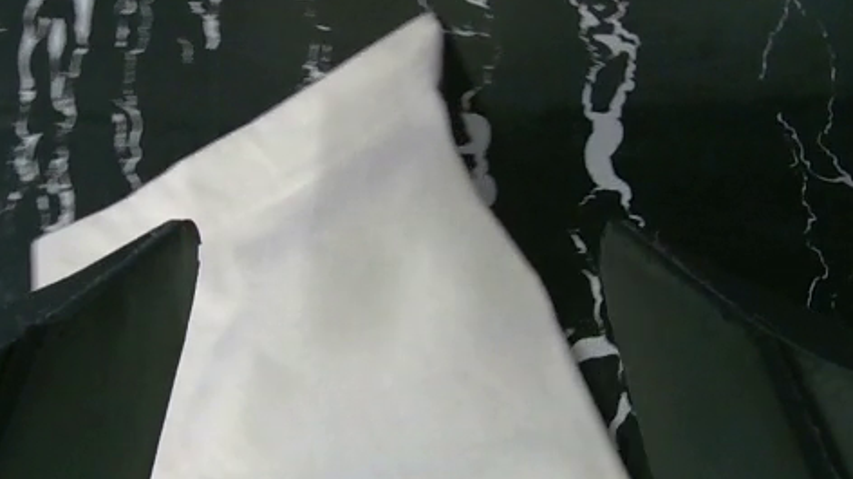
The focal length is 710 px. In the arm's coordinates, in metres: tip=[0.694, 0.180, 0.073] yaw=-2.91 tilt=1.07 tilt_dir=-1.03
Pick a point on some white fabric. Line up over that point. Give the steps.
White fabric: pixel (380, 409)
Where the gripper would land: (472, 237)
Offset right in the picture ≈ -0.031 m
Offset up in the picture ≈ -0.048 m
Picture right, in the arm's axes = (cos(yaw), sin(yaw)) = (cos(-2.91), sin(-2.91)) = (-0.973, -0.230)
Picture up, in the arm's axes = (-sin(yaw), cos(yaw)) = (0.230, -0.973)
Move = offset right · picture right + offset up · picture up = -0.031 · (-0.973, -0.230) + (-0.048) · (0.230, -0.973) = (0.019, 0.054) m
Target = tip + move = (0.694, 0.180) + (0.019, 0.054) = (0.713, 0.234) m
Length of the move = √(0.019² + 0.054²) = 0.057 m
Lined up already (within 0.02 m)? 0.057 ≥ 0.02, so no
